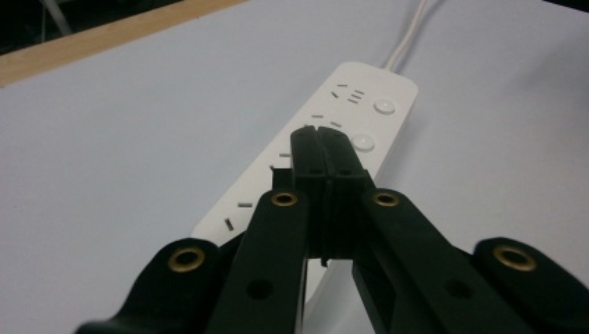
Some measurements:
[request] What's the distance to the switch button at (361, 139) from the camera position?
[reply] 19.6cm
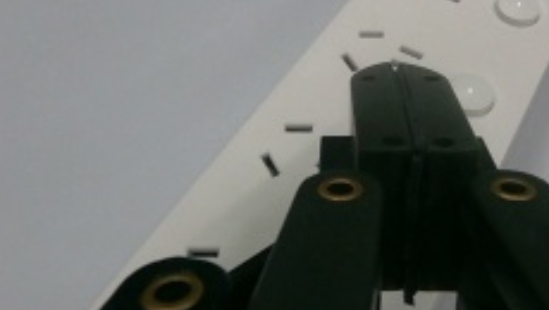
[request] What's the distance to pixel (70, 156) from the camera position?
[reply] 19.1cm
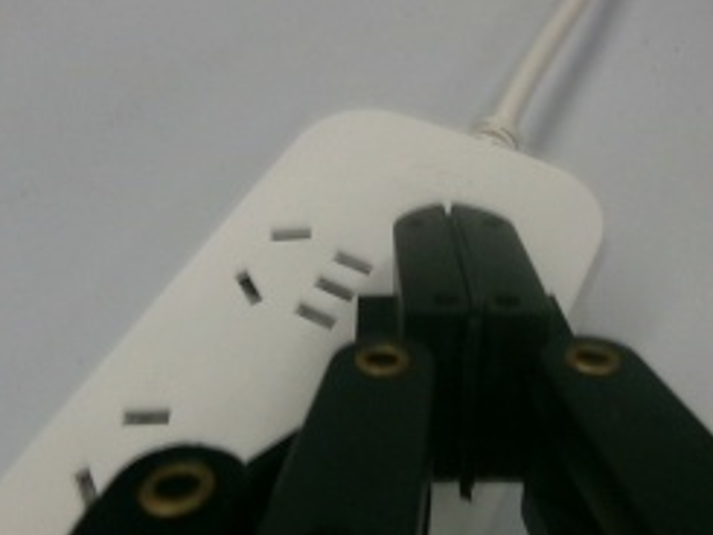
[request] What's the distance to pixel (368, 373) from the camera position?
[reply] 7.3cm
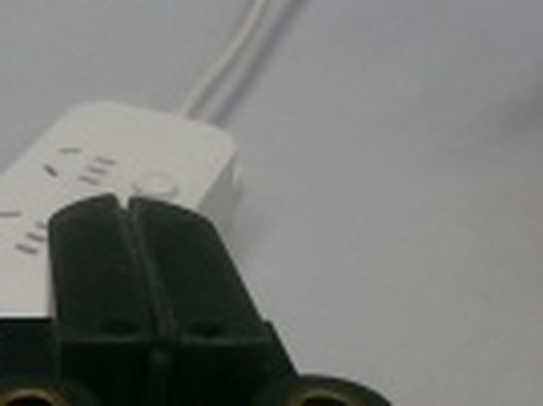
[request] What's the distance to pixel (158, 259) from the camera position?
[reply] 9.8cm
